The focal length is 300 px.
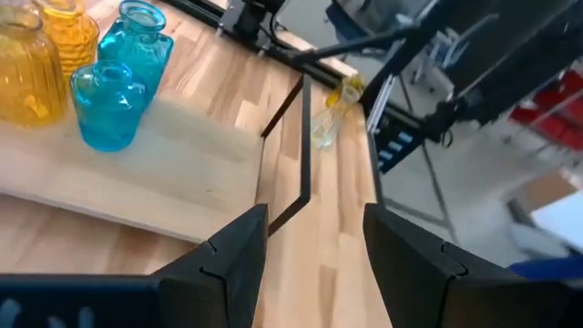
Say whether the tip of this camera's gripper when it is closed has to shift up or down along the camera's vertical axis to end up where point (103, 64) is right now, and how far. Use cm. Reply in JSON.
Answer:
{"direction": "up", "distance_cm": 12.2}

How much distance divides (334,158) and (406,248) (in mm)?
552

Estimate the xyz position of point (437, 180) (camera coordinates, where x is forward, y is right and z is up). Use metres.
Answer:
(2.726, 1.340, -0.133)

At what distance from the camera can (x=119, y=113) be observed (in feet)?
0.99

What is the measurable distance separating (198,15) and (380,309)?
2.324 feet

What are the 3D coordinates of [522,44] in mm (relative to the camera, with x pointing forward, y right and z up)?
(3426, 2692, 1437)

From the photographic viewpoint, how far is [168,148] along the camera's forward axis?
1.263 ft

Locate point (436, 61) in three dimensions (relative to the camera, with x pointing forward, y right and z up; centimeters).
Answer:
(398.1, 195.0, 142.7)

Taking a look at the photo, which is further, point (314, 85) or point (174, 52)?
point (314, 85)

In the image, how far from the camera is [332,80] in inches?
31.21

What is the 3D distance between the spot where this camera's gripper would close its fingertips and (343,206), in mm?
451

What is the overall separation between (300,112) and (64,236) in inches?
11.35

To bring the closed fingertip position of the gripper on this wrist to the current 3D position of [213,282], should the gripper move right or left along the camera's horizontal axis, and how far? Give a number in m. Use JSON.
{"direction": "left", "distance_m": 0.025}

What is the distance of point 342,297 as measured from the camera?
43.3 cm

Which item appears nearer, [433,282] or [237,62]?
[433,282]

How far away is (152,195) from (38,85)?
15.3cm

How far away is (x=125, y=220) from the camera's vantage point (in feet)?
1.02

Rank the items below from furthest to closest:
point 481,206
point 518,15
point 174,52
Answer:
1. point 518,15
2. point 481,206
3. point 174,52

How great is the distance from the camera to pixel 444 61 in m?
3.94

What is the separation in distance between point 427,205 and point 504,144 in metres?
2.96

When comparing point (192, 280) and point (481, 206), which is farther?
point (481, 206)

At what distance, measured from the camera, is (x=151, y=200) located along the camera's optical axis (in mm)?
334

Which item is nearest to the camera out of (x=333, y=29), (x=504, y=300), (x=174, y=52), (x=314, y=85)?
(x=504, y=300)

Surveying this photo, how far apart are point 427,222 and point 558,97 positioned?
313.7 cm

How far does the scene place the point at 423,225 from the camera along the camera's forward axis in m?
2.20

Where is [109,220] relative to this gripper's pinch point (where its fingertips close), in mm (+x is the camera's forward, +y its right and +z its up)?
(200, -204, -38)

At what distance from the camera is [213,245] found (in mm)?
71
